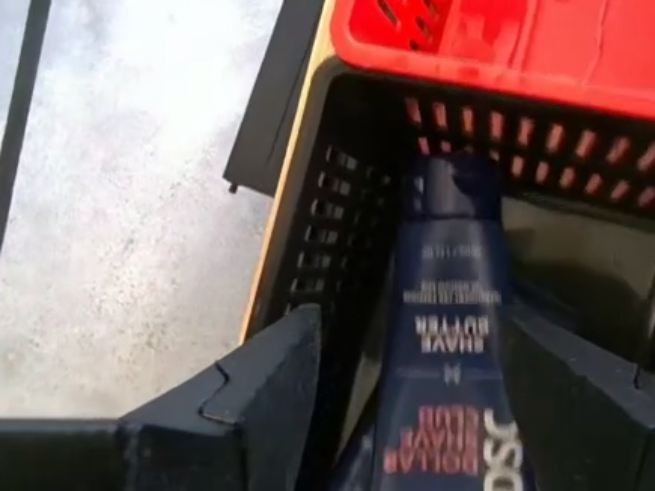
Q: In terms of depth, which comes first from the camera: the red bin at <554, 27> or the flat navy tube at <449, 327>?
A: flat navy tube
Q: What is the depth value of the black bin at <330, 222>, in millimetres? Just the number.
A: 130
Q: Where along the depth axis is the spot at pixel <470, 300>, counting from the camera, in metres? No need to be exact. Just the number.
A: 0.11
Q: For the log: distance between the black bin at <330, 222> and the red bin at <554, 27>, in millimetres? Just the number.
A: 92
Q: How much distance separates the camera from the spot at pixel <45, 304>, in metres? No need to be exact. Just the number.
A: 1.31
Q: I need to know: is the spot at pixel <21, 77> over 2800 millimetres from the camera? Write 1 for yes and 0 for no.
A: 0
